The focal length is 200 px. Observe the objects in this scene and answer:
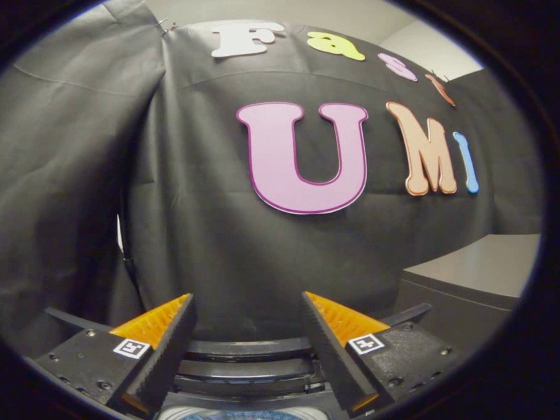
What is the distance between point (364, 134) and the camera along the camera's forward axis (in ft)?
1.415

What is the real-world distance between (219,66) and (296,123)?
31.4 centimetres

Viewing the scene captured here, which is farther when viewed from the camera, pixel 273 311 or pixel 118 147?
pixel 273 311

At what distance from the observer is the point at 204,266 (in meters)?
0.382

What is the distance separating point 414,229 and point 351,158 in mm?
270

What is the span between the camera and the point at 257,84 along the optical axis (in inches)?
16.63

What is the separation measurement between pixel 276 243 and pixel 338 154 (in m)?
0.261

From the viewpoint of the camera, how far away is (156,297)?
0.319 meters

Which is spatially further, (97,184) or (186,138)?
(186,138)

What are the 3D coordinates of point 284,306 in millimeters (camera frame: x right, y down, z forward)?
(16, 247, 408)

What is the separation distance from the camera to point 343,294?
0.425 meters

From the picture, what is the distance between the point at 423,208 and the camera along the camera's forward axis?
451 millimetres

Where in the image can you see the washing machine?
(246, 366)

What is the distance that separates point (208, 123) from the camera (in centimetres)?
41.7

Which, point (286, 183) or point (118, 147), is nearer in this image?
point (118, 147)

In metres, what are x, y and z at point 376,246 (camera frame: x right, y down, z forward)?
(0.231, 0.095, 0.435)

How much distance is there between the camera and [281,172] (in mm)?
419

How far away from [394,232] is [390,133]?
28.6cm
